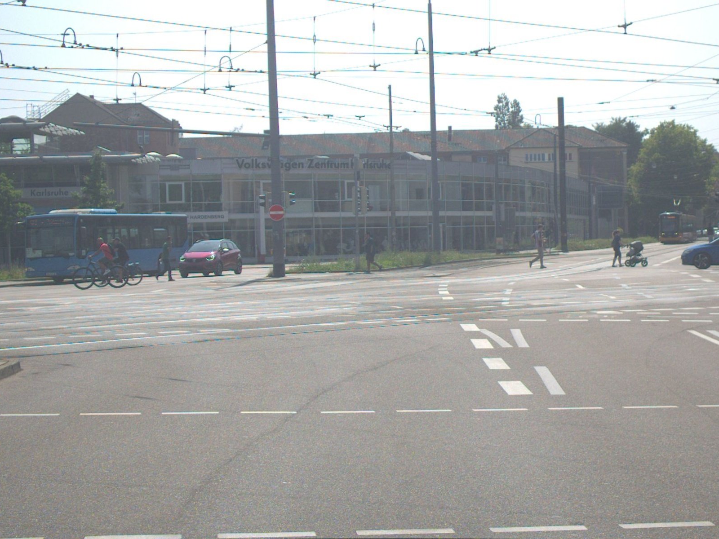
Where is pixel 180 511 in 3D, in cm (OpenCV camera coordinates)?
(-101, 136, 872)

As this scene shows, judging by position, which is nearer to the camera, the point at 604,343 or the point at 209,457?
the point at 209,457

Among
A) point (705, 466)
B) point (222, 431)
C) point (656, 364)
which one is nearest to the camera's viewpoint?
point (705, 466)

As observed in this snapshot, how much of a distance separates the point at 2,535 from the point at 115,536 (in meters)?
0.59

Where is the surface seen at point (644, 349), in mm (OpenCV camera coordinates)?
(3917, 1089, 21113)

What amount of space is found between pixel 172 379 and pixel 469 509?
888cm

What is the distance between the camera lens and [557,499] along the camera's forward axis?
9.03 m

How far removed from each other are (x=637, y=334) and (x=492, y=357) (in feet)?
14.0

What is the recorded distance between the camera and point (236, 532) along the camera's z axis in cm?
808

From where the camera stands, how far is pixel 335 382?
16936mm

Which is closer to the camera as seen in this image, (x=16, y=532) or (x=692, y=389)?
(x=16, y=532)

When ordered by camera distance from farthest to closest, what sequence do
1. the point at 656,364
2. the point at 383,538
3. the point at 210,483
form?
the point at 656,364, the point at 210,483, the point at 383,538

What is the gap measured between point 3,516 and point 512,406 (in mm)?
6837

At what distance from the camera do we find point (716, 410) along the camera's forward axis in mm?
13967

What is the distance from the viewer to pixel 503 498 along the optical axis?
30.1 feet

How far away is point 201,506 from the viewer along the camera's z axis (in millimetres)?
8975

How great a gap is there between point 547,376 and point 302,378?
2.76 metres

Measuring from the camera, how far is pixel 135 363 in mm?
19042

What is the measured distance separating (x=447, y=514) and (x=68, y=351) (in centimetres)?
1311

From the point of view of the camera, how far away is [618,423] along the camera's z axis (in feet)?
43.3

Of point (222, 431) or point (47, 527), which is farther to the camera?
point (222, 431)

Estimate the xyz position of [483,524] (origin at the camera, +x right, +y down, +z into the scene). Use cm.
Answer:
(67, 136, 829)

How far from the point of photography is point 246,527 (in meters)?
8.28
